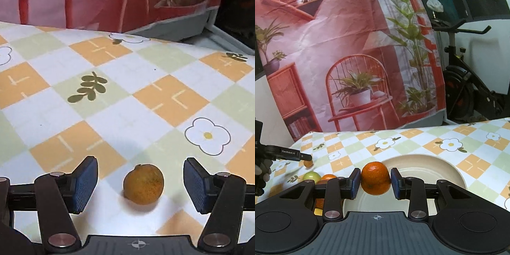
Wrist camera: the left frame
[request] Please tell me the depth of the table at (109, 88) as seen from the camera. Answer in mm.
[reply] 256 millimeters
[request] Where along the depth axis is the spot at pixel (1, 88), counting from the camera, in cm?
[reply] 24 centimeters
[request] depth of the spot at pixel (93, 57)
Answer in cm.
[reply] 29 centimeters
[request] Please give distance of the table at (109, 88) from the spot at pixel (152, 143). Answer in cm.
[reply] 7 centimeters
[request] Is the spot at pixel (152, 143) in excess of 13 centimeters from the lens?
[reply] yes
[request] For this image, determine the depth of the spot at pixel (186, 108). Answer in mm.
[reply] 247 millimeters
